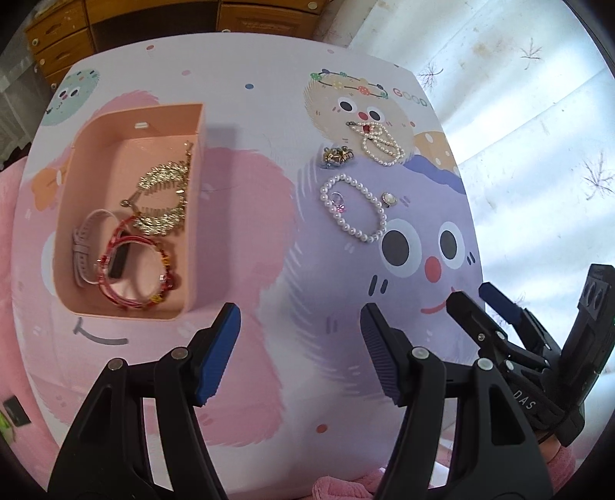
Which sits in front relative to the camera, point (402, 289) or point (466, 196)? point (402, 289)
Please report the distance between the lens and point (323, 117). 0.263 m
Please determine whether point (292, 260) is closer to the camera than point (411, 199). (Y/N) Y
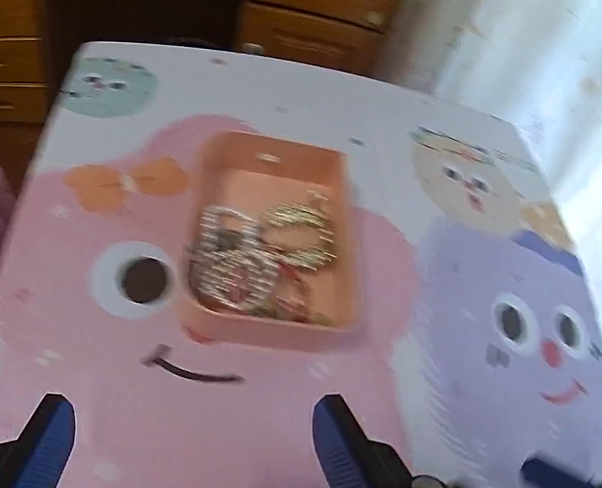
Which sits in front relative to the camera, point (157, 471) or point (189, 126)? point (157, 471)
Please report the distance between the lens and point (6, 140). 1.119 m
Please determine whether point (160, 326) is closer to the camera than point (343, 54). (Y/N) Y
